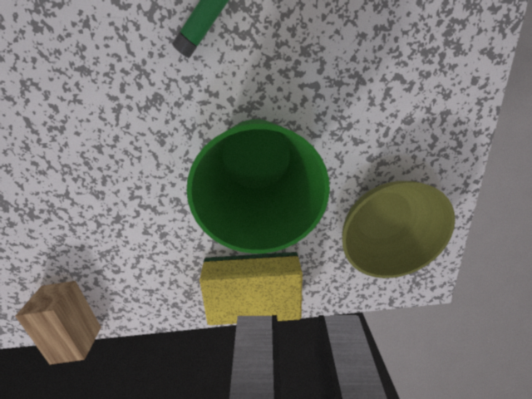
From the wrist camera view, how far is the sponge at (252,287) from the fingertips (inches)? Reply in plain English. 7.5 in.
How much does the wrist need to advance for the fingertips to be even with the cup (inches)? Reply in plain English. Estimated 6.9 in.
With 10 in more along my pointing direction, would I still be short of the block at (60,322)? no
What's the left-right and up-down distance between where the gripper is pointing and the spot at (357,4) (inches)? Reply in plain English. Translate 2.2 in to the right and 4.0 in up.
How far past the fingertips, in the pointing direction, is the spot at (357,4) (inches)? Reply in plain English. That'd be 7.3 in.
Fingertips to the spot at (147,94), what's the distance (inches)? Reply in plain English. Roughly 8.1 in.
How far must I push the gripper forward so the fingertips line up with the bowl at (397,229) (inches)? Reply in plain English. About 7.1 in.
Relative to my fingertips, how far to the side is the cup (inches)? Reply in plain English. 0.6 in to the left to line up with the cup.
